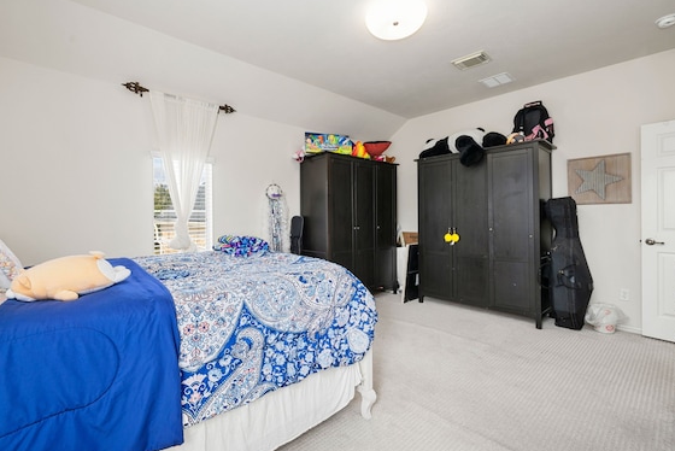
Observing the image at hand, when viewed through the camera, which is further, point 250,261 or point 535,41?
point 535,41

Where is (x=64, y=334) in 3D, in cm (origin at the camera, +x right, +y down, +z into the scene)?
(-90, 36, 102)

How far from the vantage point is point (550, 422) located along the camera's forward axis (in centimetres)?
194

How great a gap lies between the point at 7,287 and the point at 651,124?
4.95 metres

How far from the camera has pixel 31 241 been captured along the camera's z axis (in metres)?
2.49

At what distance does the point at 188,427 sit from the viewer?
4.22ft

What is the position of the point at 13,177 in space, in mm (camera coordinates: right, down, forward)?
(-2563, -379, 2404)

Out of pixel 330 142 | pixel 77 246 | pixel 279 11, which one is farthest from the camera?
pixel 330 142

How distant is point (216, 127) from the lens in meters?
3.47

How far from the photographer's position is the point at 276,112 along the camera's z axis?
388cm

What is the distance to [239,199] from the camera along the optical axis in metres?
3.75

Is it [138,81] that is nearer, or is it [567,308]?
[138,81]

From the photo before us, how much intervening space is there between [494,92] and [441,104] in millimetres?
656

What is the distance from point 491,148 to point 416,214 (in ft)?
5.11

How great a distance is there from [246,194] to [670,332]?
4.41m

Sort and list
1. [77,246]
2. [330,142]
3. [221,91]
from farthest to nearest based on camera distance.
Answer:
[330,142] > [221,91] > [77,246]

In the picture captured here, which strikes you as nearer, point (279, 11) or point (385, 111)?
point (279, 11)

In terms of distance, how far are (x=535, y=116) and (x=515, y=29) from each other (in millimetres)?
1396

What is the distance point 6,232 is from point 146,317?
7.36 ft

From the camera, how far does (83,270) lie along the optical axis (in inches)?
50.8

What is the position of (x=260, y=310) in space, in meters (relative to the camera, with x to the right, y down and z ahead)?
(-0.37, 0.40, 1.52)

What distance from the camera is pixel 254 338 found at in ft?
4.84

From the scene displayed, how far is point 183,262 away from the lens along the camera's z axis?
237cm
